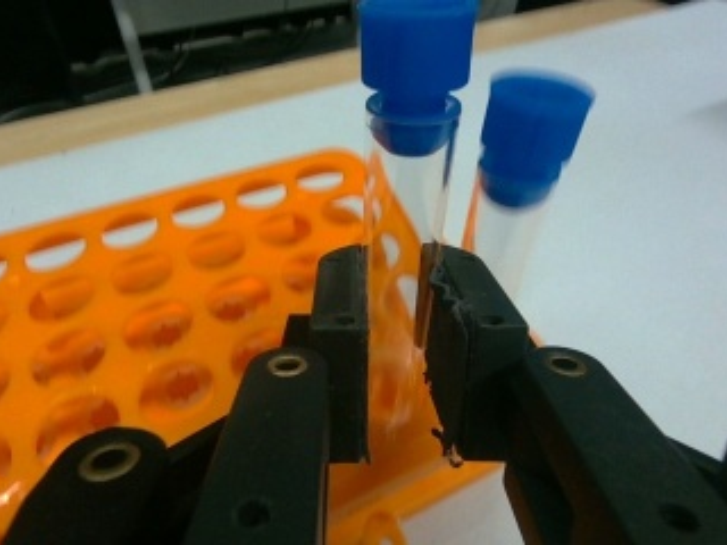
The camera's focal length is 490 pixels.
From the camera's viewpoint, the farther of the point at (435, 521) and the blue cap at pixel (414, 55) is the point at (435, 521).
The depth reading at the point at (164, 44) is 73 inches.
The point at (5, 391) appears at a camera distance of 5 inches.
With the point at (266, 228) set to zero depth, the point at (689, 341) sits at 1 inch.
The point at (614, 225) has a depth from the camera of 9 inches.
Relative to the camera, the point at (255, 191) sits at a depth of 7 inches.
